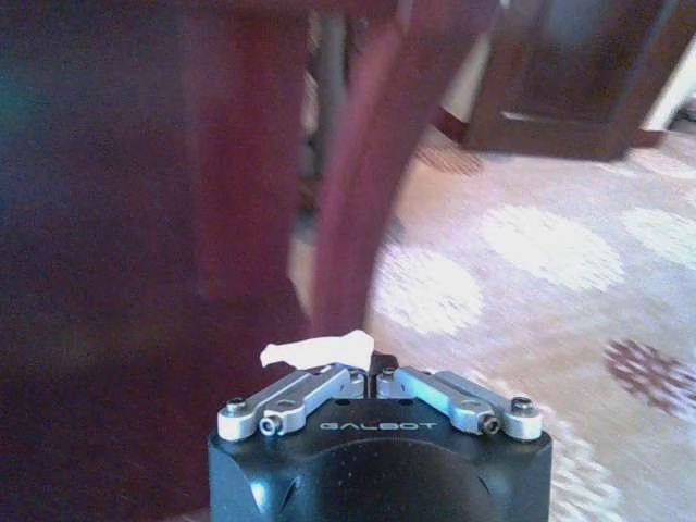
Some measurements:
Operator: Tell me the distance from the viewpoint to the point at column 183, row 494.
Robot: Depth: 0.57 m.
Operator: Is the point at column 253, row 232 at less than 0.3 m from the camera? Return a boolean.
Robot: false
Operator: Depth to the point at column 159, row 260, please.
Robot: Close to 0.78 m.
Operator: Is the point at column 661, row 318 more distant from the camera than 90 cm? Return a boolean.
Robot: true
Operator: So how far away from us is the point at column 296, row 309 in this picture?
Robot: Roughly 0.88 m from the viewpoint.
